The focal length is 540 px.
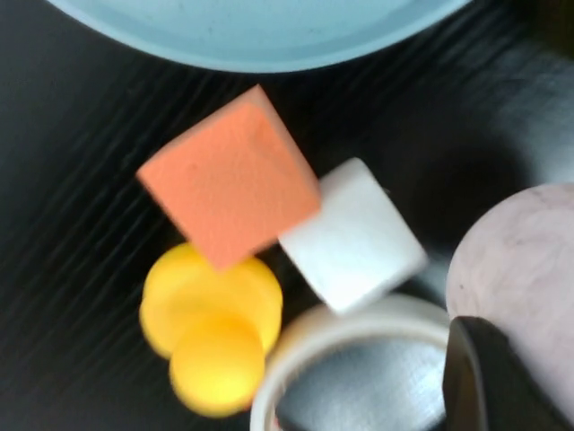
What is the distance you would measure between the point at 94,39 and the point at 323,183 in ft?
0.30

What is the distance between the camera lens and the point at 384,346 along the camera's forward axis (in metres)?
0.22

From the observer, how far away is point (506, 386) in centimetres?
8.7

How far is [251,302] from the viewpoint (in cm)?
18.4

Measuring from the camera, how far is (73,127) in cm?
19.4

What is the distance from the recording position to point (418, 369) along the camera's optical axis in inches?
8.63

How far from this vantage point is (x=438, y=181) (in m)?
0.20

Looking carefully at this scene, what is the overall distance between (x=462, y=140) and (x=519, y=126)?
21mm

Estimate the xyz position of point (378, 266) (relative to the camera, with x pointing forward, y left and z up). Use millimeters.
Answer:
(178, -29, -15)

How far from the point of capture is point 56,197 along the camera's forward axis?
0.661 feet

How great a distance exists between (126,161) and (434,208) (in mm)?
115

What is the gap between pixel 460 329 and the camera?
10.9cm

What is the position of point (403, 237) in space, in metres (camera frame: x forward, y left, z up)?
(0.178, -0.037, -0.005)

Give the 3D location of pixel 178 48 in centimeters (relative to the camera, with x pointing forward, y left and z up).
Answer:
(17.7, 3.6, 5.6)

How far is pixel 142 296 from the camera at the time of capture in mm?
211

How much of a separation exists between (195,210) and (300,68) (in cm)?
5.9

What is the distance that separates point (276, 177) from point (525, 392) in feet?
0.31

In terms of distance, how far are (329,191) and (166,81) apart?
0.07 m
